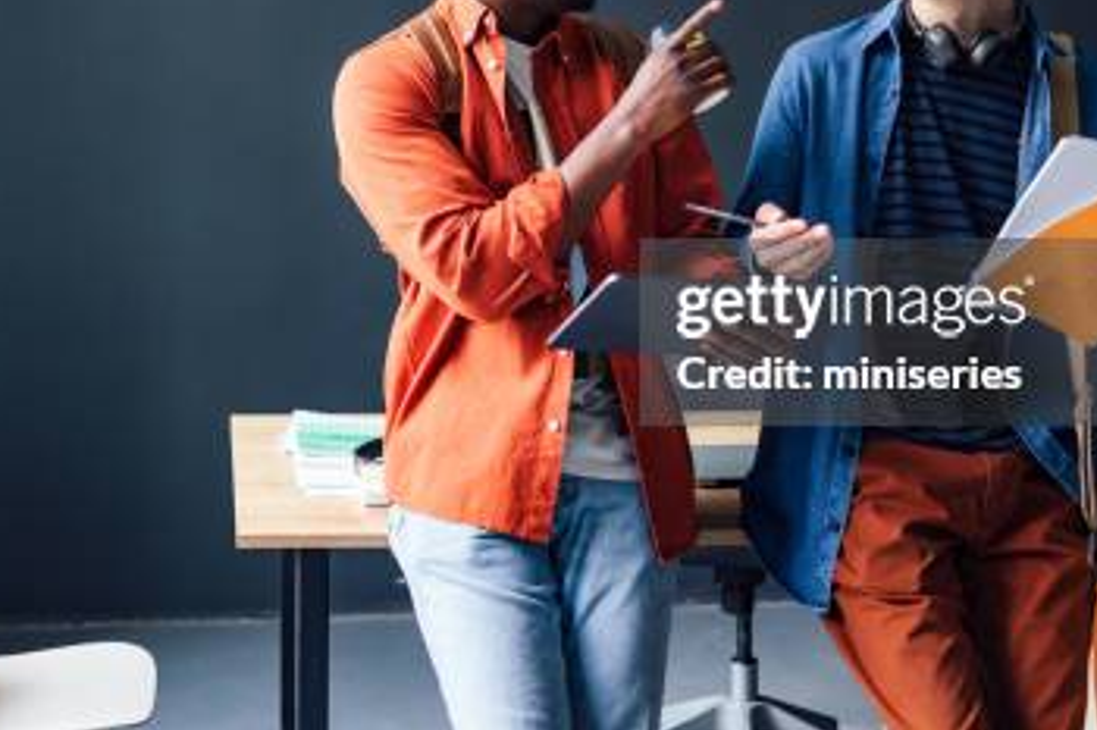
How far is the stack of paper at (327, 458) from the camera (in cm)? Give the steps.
Edges: (283, 438), (381, 438)
Actual span ~ 16.0 cm
Span in the image = 381 - 283 = 98 px
Focal length ~ 1940 px
Distance from the camera = focal length * actual span / span in the image = 1940 * 16.0 / 98 = 316.7 cm
